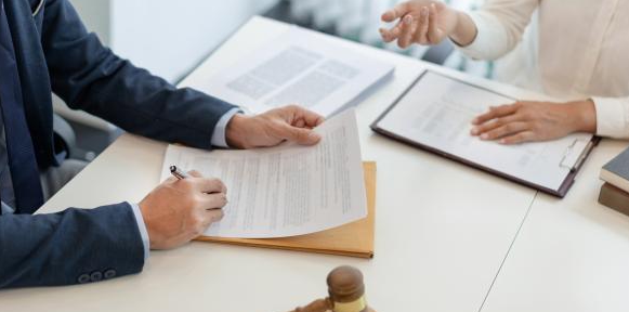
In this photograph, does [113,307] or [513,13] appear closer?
[113,307]

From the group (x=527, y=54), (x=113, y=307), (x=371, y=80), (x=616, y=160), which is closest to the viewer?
(x=113, y=307)

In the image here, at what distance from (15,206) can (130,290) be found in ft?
1.38

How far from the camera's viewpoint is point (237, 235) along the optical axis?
111 cm

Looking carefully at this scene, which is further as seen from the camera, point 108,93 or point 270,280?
point 108,93

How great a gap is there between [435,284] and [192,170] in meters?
0.44

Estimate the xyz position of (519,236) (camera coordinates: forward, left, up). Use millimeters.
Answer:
(1175, -332, -131)

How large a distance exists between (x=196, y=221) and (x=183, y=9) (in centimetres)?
168

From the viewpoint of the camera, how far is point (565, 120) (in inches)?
54.3

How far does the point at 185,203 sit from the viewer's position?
108cm

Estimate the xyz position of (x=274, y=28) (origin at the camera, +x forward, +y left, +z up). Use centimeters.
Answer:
(170, 9, 30)

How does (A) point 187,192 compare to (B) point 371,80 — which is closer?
(A) point 187,192

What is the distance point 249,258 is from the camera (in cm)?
109

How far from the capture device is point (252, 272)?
3.50 feet

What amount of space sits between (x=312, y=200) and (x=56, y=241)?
379mm

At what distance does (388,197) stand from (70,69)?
0.63 m

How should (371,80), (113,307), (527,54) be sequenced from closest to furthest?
1. (113,307)
2. (371,80)
3. (527,54)

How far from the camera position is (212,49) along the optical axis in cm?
296

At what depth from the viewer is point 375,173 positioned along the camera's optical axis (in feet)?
4.14

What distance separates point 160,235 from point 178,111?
12.1 inches

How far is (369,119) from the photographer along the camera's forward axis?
1.42 m

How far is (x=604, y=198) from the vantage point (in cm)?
124

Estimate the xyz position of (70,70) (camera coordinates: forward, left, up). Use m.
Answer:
(1.34, 0.45, 0.16)
